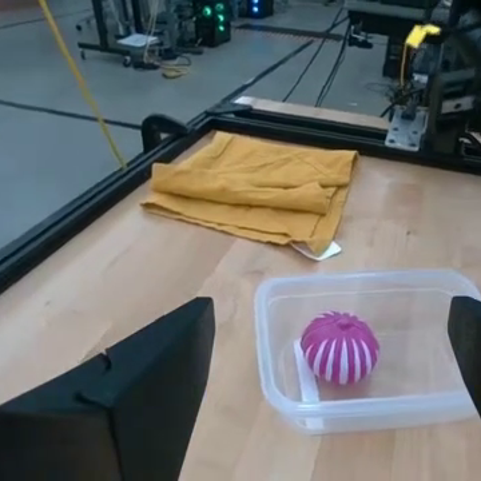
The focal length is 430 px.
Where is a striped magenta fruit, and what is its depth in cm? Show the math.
Pixel: (338, 340)
Edges: (318, 315), (360, 379)
Span in the image = √((360 − 318)² + (379 − 315)²) = 77 px
Physical span ≈ 5.4 cm
Distance = focal length × physical span ÷ span in the image = 430 × 5.4 ÷ 77 = 30.2 cm
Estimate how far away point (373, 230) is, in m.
0.499
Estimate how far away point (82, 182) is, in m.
2.296
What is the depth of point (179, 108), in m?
3.238
